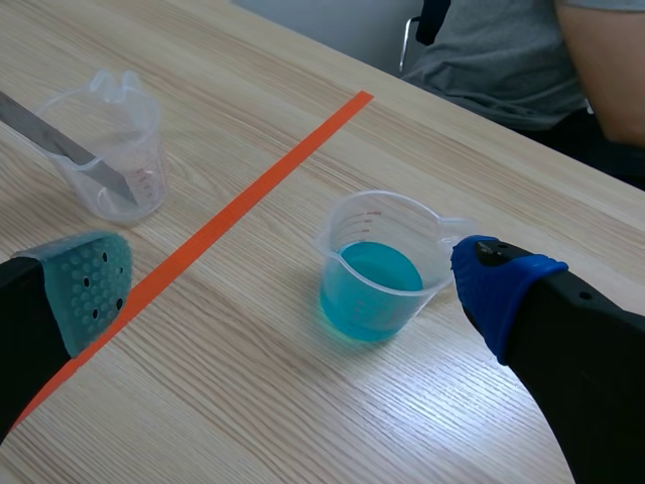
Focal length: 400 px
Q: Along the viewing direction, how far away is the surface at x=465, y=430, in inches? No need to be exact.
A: 11
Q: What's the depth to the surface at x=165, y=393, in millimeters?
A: 273
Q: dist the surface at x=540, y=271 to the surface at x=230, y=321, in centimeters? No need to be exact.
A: 26
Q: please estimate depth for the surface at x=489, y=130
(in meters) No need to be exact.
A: 0.50
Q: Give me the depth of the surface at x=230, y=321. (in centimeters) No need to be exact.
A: 31
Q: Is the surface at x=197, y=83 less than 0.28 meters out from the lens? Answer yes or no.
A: no
